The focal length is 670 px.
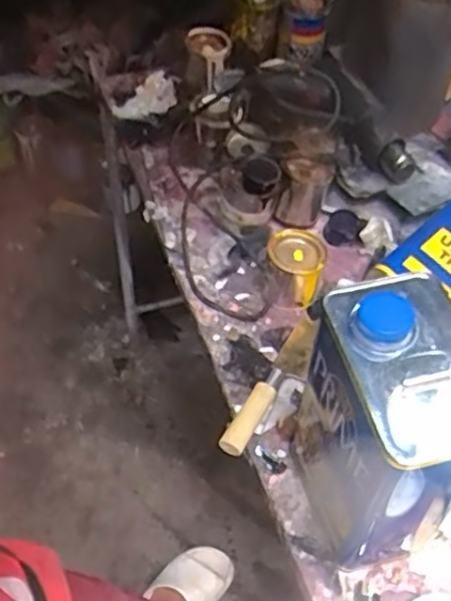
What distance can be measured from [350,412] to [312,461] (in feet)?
0.649

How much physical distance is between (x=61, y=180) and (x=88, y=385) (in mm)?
781

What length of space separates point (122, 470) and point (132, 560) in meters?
0.214

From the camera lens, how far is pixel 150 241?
1804 mm

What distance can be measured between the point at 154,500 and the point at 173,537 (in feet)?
0.329

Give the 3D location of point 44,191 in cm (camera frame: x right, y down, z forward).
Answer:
(-54.4, -31.4, 214.9)

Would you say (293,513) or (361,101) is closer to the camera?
(293,513)

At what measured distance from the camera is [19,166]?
2.196 meters

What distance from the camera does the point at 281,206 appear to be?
3.234ft

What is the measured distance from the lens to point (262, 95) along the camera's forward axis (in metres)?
1.045

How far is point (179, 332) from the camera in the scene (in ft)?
5.770

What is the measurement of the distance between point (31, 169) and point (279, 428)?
1.653 metres

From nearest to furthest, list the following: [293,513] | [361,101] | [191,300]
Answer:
[293,513] < [191,300] < [361,101]

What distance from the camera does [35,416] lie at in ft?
5.176

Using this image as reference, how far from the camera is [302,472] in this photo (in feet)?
2.342

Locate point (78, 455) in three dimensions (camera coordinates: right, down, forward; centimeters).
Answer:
(-33.4, 35.3, 149.2)

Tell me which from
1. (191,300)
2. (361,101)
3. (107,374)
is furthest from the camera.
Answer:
(107,374)

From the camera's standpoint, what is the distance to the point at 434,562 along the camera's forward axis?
65.3 centimetres

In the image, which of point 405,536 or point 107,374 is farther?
point 107,374

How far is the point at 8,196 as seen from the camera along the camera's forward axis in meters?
2.141

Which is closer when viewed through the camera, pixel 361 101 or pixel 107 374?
pixel 361 101

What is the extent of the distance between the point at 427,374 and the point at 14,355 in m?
1.409

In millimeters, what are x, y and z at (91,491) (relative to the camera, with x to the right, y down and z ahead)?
(-292, 415, 1415)
